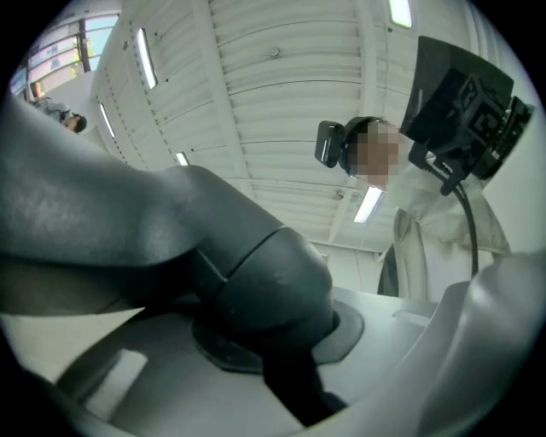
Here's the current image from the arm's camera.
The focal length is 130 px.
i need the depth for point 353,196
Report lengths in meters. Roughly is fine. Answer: I'd estimate 1.77m.
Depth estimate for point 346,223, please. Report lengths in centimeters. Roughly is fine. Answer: 220cm from the camera.
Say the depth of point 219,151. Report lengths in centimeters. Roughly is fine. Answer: Estimated at 191cm.
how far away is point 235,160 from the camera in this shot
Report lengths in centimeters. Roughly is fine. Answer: Roughly 186cm from the viewpoint.
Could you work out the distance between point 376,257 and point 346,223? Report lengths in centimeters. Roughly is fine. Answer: Close to 123cm.
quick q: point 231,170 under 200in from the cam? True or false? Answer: True.
